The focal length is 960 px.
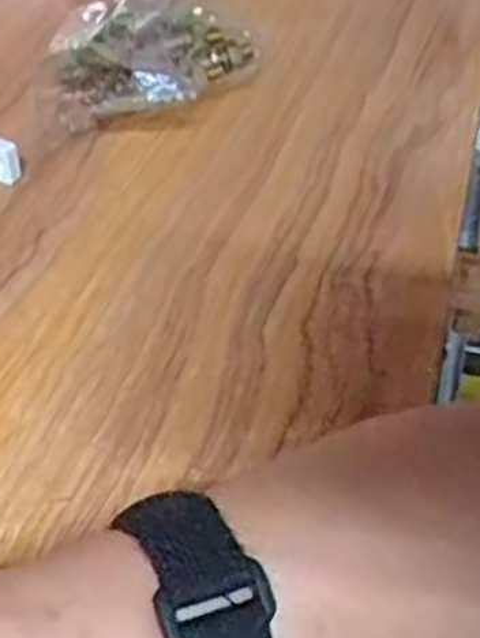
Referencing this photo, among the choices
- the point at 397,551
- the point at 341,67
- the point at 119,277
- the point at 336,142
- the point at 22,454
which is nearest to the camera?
the point at 397,551

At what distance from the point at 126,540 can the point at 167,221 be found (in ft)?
0.799

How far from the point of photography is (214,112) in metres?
0.528

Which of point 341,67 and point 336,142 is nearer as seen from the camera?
point 336,142

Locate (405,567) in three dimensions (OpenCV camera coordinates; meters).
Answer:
(0.041, 0.062, 0.246)

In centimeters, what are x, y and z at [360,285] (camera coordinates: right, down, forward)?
(5.1, -1.4, 41.6)

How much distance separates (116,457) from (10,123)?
0.812 ft

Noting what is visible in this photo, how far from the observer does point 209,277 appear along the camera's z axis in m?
0.427

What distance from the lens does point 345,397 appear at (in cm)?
36.9

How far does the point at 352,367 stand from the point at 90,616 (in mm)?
188

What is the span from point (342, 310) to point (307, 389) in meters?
0.050

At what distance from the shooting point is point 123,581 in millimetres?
225

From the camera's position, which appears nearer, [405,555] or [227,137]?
[405,555]

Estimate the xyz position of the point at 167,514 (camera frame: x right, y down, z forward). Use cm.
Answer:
(-1.9, 4.9, 24.3)

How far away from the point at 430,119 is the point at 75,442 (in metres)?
0.274

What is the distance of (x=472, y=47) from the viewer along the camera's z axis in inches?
24.71

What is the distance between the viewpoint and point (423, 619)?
24.3 centimetres

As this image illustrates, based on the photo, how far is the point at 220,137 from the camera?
20.08 inches

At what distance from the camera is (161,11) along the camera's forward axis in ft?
1.774

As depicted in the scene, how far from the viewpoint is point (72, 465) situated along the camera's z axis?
13.57 inches

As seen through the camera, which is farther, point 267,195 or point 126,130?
point 126,130

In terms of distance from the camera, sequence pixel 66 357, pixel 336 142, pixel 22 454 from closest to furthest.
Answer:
1. pixel 22 454
2. pixel 66 357
3. pixel 336 142

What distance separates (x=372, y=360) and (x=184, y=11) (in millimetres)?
286
